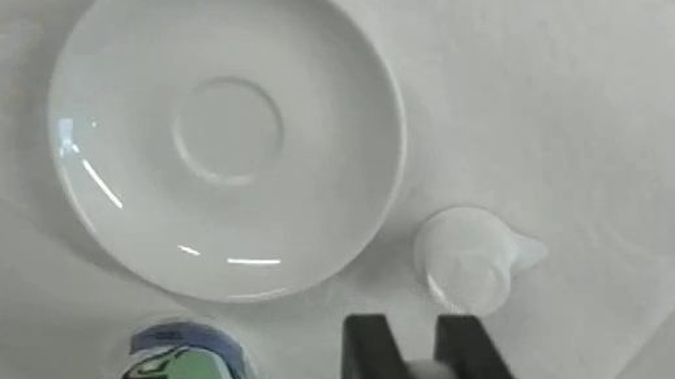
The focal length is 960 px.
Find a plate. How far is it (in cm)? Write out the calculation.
Pixel: (224, 98)
Opposite edges: (48, 128), (404, 128)
Apparent span = 404 - 48 = 356 px
True span ≈ 12.2 cm
Depth = focal length · true span / apparent span = 960 · 12.2 / 356 = 32.9 cm
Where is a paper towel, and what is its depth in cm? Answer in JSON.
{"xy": [607, 124], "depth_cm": 31.3}
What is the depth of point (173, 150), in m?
0.34
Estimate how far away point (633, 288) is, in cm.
33.6
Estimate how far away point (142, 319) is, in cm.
37.4
